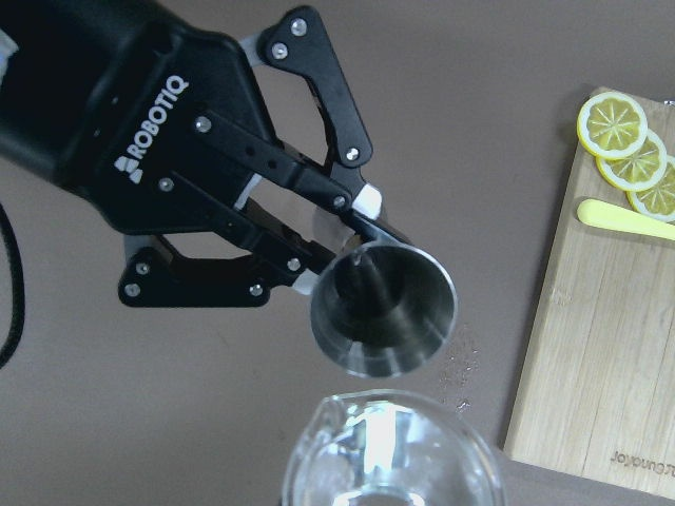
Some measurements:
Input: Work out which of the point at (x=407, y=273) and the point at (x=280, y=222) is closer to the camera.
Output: point at (x=407, y=273)
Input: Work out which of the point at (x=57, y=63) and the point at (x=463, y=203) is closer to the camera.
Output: point at (x=57, y=63)
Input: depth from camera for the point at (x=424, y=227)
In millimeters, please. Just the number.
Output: 431
